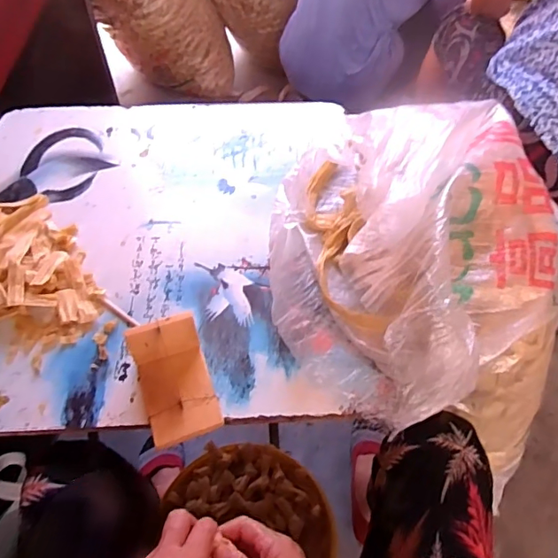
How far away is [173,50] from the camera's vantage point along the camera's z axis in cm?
153.2

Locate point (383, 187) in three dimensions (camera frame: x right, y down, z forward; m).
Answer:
(0.124, -0.109, 0.594)

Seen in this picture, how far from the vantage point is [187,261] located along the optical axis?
2.189 feet

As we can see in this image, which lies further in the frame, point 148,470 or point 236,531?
point 148,470

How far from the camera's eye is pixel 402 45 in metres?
1.253

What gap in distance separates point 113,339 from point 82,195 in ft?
0.876

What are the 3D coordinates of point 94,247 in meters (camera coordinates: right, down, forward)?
(-0.249, -0.042, 0.676)

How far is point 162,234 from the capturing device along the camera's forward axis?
697 millimetres

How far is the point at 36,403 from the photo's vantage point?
1.787ft

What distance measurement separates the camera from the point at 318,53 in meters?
1.280

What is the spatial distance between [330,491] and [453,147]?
64.9cm

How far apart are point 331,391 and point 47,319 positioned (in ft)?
1.145

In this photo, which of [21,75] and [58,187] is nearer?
[58,187]

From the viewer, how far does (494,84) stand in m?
0.873

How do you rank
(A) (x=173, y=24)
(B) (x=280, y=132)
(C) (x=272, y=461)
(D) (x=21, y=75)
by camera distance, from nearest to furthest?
(C) (x=272, y=461) < (B) (x=280, y=132) < (D) (x=21, y=75) < (A) (x=173, y=24)

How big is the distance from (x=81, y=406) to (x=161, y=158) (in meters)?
0.410

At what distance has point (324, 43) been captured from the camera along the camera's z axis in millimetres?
1265

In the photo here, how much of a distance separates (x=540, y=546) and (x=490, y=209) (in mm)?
656

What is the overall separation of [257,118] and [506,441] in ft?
2.290

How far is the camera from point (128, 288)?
2.095 ft

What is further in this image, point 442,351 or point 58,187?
point 58,187

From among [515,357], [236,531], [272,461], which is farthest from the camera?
[272,461]

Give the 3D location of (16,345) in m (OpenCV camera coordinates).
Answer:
(-0.305, 0.078, 0.582)
